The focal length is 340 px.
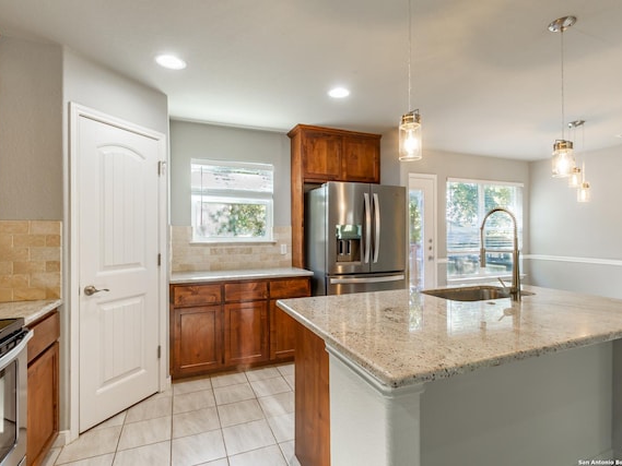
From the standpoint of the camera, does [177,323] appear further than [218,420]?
Yes

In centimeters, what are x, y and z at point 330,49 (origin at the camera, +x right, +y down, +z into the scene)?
(13, -115, 213)

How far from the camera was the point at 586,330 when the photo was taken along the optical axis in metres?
1.17

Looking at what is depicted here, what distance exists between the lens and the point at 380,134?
3.99 meters

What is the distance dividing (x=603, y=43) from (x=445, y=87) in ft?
3.19

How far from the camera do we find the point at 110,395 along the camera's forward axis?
2.41 meters

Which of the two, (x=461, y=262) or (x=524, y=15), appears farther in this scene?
(x=461, y=262)

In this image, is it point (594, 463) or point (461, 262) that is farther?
point (461, 262)

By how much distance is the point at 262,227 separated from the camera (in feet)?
12.8

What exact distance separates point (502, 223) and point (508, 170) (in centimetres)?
85

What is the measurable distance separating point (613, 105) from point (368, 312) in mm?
3272

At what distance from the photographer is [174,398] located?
8.89 feet

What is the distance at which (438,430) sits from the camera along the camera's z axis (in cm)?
127

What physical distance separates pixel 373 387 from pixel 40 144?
2.34m

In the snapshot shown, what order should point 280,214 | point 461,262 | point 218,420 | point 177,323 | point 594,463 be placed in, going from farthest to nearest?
point 461,262 > point 280,214 > point 177,323 > point 218,420 > point 594,463

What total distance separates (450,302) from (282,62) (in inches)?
73.1

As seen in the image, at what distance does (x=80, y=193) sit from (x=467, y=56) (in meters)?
2.64

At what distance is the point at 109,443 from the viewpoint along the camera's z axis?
2.13 meters

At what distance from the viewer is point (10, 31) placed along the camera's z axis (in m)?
1.99

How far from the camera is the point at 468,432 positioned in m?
1.32

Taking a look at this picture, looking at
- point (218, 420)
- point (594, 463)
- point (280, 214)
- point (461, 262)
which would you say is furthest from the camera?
point (461, 262)

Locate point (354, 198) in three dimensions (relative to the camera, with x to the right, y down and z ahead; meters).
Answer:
(0.44, -0.35, 3.41)

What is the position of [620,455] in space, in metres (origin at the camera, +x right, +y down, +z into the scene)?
(1.49, 1.07, 1.59)
